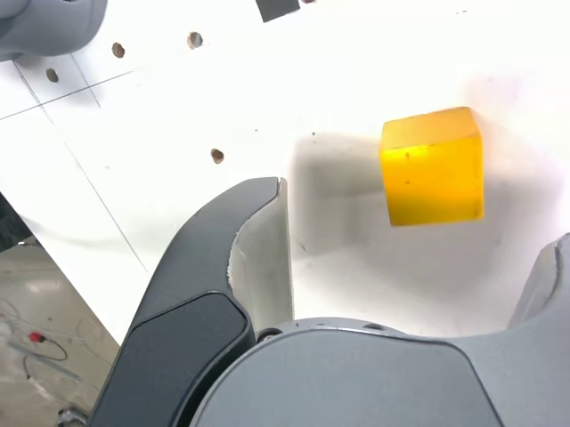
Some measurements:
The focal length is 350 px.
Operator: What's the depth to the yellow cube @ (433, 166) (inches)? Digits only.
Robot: 5.9
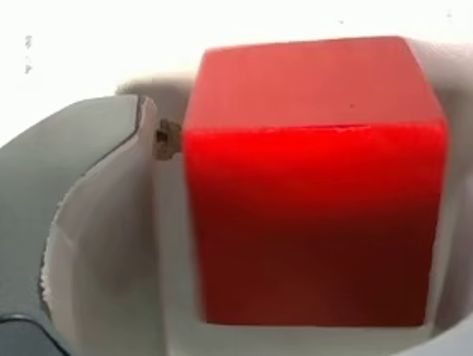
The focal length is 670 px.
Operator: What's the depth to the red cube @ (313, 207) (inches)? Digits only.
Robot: 4.1
